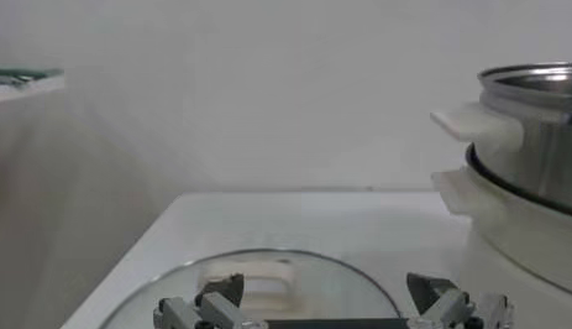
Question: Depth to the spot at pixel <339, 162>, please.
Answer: Looks like 67.3 centimetres.

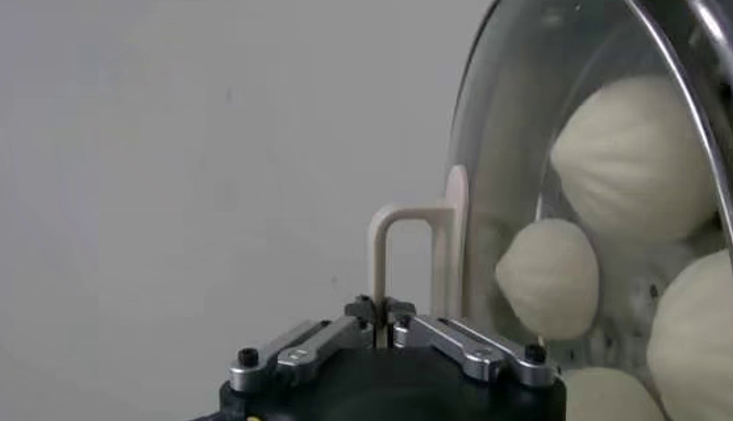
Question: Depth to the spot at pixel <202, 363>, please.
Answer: Looks like 53.6 centimetres.

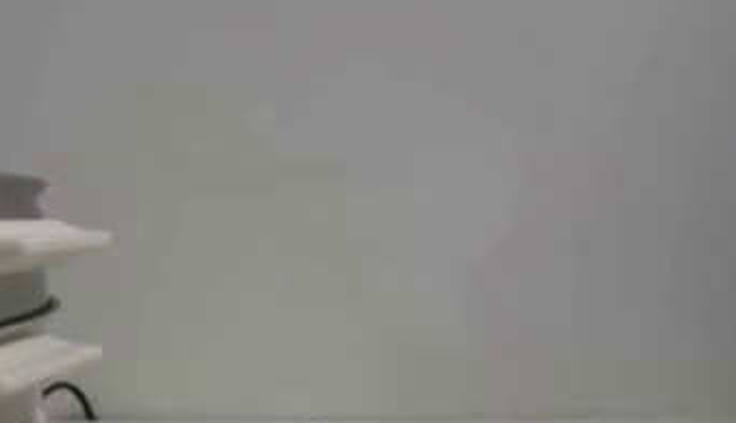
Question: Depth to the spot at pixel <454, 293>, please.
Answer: Looks like 66.4 centimetres.

